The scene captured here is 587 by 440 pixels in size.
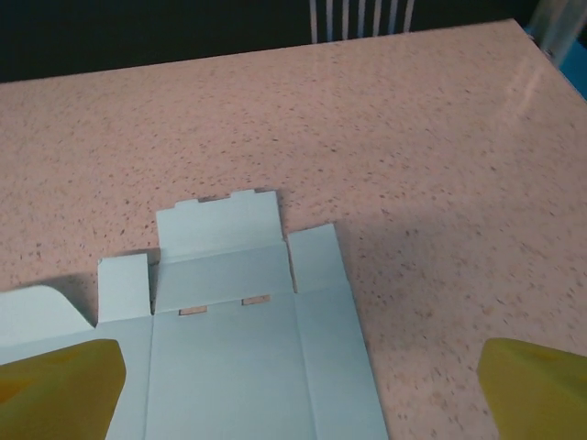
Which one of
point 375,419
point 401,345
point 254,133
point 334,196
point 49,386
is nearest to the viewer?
point 49,386

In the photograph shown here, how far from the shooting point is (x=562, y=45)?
0.405 metres

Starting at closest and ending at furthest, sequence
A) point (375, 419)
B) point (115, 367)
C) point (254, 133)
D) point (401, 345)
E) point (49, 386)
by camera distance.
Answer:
point (49, 386) → point (115, 367) → point (375, 419) → point (401, 345) → point (254, 133)

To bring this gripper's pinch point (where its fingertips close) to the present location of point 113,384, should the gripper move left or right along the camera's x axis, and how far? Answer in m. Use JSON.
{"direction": "left", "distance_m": 0.047}

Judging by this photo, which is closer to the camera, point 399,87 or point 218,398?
point 218,398

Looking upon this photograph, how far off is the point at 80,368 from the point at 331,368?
6.79 inches

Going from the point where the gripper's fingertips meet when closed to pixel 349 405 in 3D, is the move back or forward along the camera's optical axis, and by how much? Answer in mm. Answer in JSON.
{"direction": "forward", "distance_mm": 118}

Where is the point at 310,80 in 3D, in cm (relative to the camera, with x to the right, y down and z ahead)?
(1.7, -15.8, 39.3)

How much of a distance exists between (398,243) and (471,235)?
55 millimetres

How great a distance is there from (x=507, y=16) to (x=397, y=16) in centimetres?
13.4

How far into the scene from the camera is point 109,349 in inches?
3.47

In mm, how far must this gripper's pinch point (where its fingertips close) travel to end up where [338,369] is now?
144

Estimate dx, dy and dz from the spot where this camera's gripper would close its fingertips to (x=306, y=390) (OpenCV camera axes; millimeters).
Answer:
(6, 67, 125)

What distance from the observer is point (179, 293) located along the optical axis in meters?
0.262

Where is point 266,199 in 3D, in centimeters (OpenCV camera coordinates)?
(-2.2, -1.9, 28.2)

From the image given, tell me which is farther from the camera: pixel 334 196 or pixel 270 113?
pixel 270 113

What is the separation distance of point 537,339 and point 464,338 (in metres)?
0.044

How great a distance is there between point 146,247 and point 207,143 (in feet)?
0.397

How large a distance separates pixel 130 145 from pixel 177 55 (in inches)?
5.81

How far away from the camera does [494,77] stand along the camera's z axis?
369mm

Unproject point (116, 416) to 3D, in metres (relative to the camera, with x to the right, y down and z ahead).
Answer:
(-0.110, 0.119, 0.219)

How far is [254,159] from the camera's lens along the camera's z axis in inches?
13.08

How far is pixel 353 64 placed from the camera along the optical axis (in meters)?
0.402

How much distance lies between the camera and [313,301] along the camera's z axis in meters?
0.249

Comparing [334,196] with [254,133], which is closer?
[334,196]

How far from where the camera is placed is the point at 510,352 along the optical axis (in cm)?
8.1

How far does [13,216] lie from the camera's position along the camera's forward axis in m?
0.319
